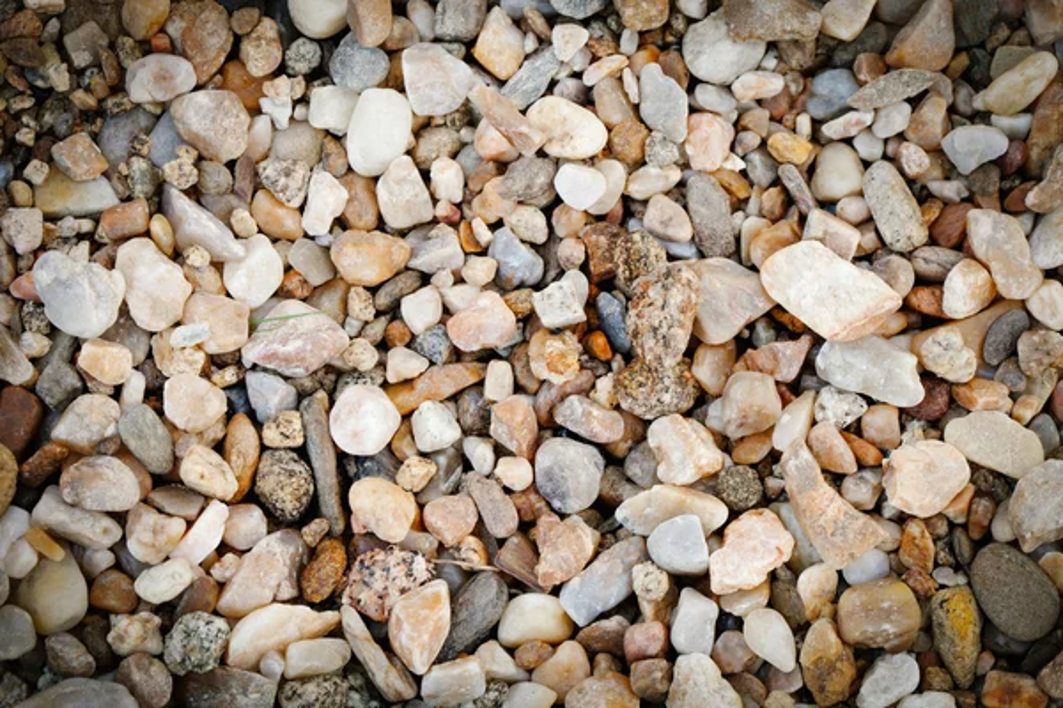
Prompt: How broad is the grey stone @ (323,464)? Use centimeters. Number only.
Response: 0.7

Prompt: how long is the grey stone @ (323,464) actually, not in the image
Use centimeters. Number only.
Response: 4.1

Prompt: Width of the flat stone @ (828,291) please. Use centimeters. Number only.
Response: 2.1

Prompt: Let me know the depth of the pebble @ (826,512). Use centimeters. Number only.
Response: 45.4

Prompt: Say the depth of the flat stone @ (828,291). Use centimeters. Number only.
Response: 46.6

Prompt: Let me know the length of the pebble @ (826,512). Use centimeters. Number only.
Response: 3.5

